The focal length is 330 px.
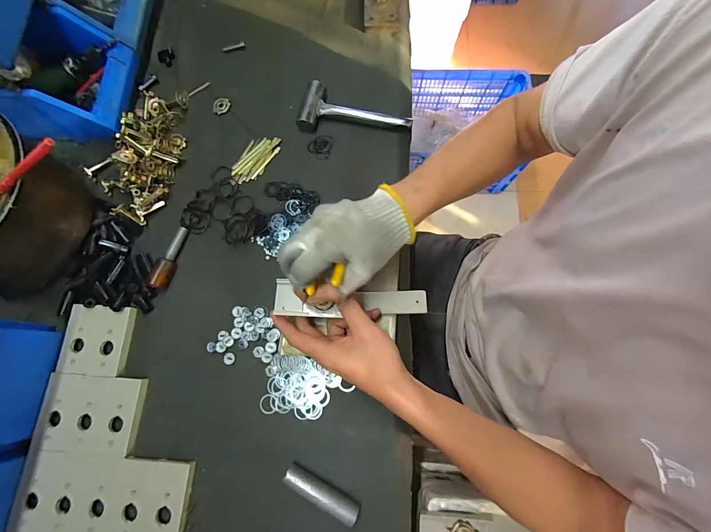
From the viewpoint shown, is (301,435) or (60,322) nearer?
(301,435)

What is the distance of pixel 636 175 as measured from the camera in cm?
24.0

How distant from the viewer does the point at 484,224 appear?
1.19m

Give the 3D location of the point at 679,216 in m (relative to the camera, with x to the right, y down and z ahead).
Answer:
(0.202, -0.031, 0.205)

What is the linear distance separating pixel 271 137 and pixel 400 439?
0.49 meters

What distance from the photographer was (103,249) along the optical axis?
47.6 centimetres

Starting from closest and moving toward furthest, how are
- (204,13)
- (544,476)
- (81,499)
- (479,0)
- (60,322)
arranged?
(544,476) < (81,499) < (60,322) < (204,13) < (479,0)

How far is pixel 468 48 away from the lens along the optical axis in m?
1.73

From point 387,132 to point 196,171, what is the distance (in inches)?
12.42

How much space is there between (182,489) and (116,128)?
52.7cm

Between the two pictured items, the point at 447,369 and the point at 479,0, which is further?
the point at 479,0

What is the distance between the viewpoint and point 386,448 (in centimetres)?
41.8

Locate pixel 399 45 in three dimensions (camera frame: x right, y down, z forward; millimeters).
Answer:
(75, -376, 559)

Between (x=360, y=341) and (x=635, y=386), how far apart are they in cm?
22.1

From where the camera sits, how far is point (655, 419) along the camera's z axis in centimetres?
22.4

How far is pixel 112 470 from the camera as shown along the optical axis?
0.41m

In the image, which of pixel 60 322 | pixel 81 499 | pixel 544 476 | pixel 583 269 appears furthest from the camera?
pixel 60 322

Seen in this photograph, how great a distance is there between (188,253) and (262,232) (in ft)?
0.37

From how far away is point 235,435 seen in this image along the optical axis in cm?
42.0

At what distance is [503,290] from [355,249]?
215 mm

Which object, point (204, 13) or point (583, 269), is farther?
point (204, 13)

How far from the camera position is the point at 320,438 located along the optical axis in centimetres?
41.3

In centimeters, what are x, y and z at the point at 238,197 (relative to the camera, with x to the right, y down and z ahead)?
(-18.1, -10.5, 50.5)
